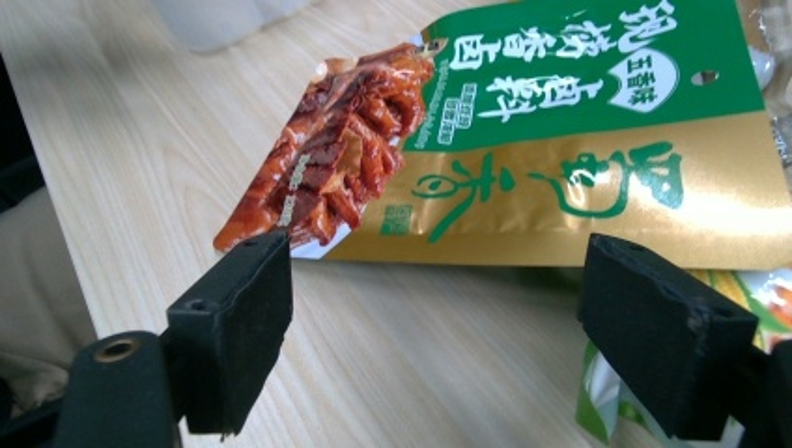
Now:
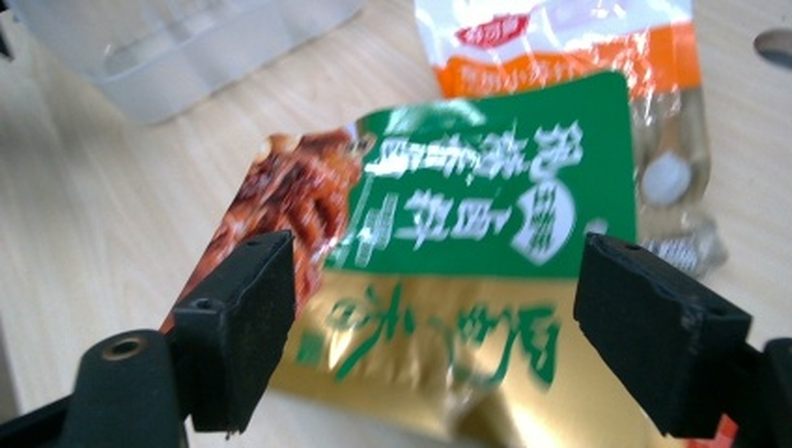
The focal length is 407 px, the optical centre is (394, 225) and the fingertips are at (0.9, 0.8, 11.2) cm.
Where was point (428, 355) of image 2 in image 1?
[534, 204]
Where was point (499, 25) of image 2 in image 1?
out of view
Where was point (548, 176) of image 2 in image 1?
[640, 47]
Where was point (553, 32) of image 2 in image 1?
out of view
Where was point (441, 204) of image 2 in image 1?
[524, 86]
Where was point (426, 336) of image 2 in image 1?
[528, 190]
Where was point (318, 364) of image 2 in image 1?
[406, 233]
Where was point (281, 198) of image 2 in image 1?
[348, 101]
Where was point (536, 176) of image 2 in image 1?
[627, 48]
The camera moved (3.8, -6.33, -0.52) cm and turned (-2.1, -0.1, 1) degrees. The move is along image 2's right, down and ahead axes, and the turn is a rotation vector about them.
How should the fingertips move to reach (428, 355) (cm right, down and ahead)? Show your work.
Same point in image 1: (534, 204)
Lens distortion: small
With the camera's turn undone = (534, 204) rotated by (2.1, 0.1, -1) degrees = (535, 187)
Parallax in y = 187 - 355 = -168 px
Pixels from centre = 187 - 225 = -38 px
Depth = (focal length * move down - pixels from centre * move ahead) / parallax = (407 * (-6.33) - (-38) * (-0.52)) / (-168) = (-2576.31 - 19.76) / (-168) = -2596.07 / (-168) = 15.5 cm
Right of the camera = (x - centre x) * depth / focal length = (428 - 394) * 15.5 / 407 = 1.3 cm
Down from the camera = (y - centre y) * depth / focal length = (355 - 225) * 15.5 / 407 = 5.0 cm
Offset = (right, down, depth) - fingertips = (1.3, 5.0, 15.5) - (0.9, 0.8, 11.2) = (0.4, 4.2, 4.3) cm
Between the fingers? no
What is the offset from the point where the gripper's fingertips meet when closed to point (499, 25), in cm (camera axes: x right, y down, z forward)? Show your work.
Same point in image 1: out of view, so can't triangulate
Estimated depth ~ 25.3 cm
Right of the camera ~ 6.6 cm
Down from the camera ~ -12.6 cm
Offset = (right, down, depth) - fingertips = (6.6, -12.6, 25.3) - (0.9, 0.8, 11.2) = (5.7, -13.4, 14.1) cm
Between the fingers? no
